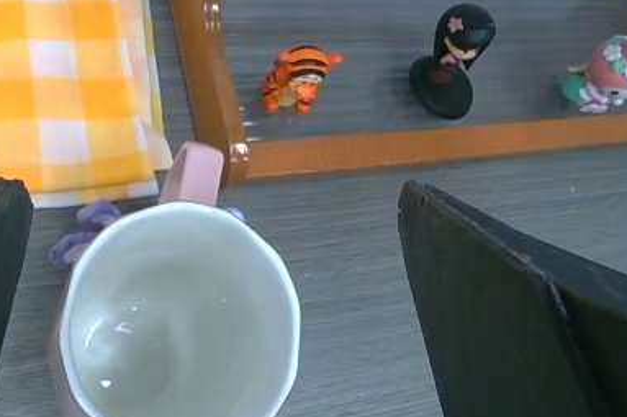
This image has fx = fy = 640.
Measured against the pale pink toy at x=624, y=69 and the pink mug, the gripper tips sit closer to the pink mug.
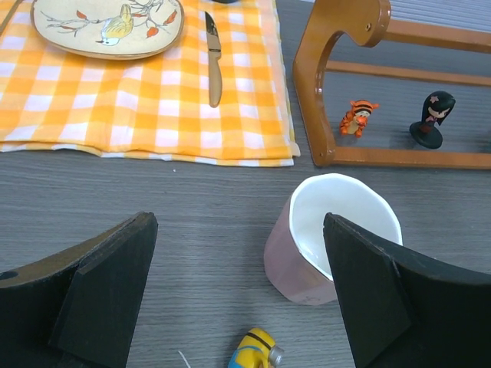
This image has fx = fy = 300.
Measured against the yellow toy at x=258, y=352 and the mug at x=297, y=268, the gripper tips sit closer to the mug.
